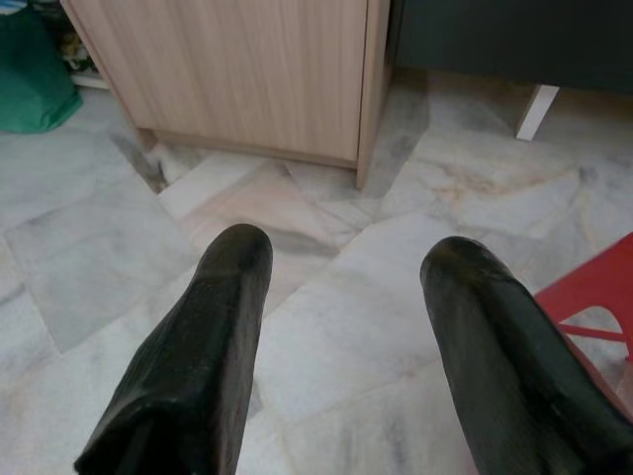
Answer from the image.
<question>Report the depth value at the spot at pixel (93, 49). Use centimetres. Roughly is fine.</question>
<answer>78 cm</answer>
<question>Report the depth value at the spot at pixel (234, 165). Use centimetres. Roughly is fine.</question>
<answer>97 cm</answer>
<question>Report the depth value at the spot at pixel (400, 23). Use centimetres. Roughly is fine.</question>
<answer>75 cm</answer>
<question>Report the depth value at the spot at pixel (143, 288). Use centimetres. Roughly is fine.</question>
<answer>81 cm</answer>
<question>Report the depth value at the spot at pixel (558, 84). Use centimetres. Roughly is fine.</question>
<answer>78 cm</answer>
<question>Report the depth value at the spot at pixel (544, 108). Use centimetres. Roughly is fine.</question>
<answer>92 cm</answer>
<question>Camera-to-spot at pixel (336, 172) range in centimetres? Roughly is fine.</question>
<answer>96 cm</answer>
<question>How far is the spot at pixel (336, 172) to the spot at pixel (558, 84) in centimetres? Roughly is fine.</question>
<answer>49 cm</answer>
